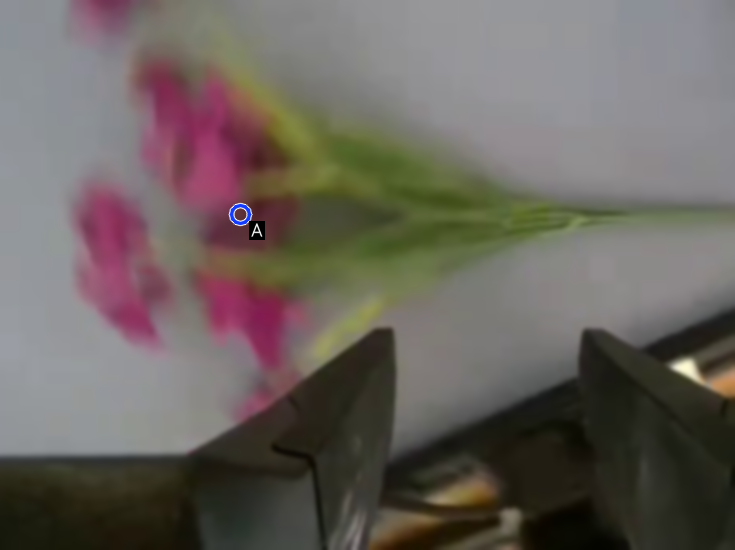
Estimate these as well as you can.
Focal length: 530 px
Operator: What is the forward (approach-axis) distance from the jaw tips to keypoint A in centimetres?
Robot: 11.9 cm
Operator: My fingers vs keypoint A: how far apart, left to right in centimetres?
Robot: 9.6 cm left
